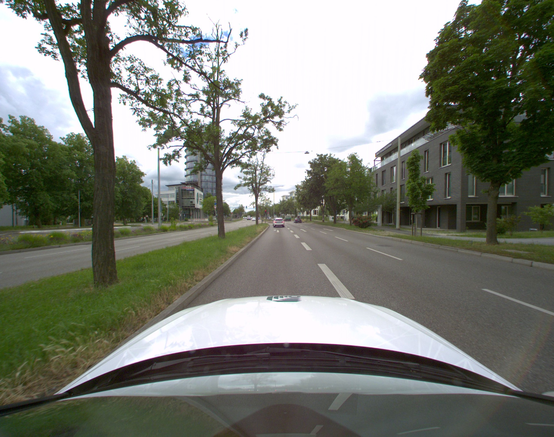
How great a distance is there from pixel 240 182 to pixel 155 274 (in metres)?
32.8

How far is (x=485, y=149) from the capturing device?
916 centimetres

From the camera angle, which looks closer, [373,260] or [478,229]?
[373,260]

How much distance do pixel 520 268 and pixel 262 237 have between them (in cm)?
1387

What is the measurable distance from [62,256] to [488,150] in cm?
1992

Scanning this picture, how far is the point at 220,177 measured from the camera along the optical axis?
507 inches

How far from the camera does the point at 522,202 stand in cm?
1974

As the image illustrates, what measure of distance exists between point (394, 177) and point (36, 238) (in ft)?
135

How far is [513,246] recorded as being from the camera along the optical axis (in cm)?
804

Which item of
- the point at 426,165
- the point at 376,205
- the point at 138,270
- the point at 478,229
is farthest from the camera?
the point at 376,205

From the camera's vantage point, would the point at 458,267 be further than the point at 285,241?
No

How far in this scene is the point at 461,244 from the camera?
9423 mm

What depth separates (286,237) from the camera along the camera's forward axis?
16.2m

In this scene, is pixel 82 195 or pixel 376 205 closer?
pixel 376 205

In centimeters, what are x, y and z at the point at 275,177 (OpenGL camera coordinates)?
(-77, 595, -3137)

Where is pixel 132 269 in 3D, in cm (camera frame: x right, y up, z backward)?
(-380, -133, -533)

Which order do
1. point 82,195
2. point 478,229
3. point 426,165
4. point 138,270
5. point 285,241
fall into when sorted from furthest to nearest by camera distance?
1. point 82,195
2. point 426,165
3. point 478,229
4. point 285,241
5. point 138,270

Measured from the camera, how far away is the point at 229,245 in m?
9.72

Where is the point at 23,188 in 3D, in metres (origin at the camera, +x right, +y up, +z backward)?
(-39.15, 4.38, -31.55)

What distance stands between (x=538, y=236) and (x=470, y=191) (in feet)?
31.1

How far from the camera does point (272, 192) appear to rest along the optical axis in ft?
110

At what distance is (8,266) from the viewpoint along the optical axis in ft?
25.6

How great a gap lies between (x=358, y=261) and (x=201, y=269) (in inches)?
200
